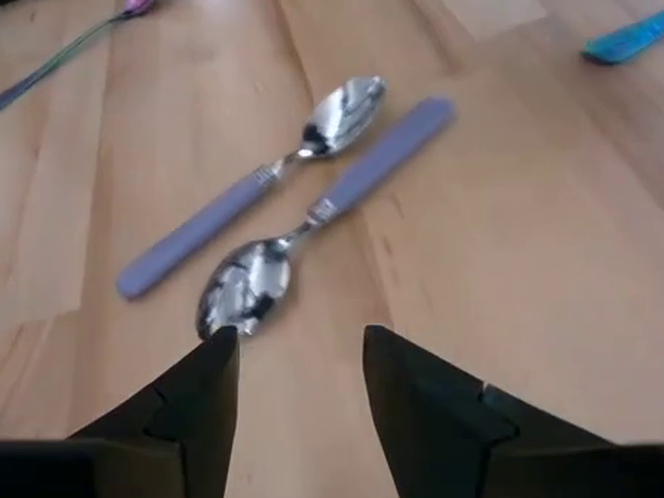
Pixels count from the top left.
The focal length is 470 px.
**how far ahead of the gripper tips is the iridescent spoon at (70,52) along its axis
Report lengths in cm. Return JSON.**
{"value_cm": 33.1}

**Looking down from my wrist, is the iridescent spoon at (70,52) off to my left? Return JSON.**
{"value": true}

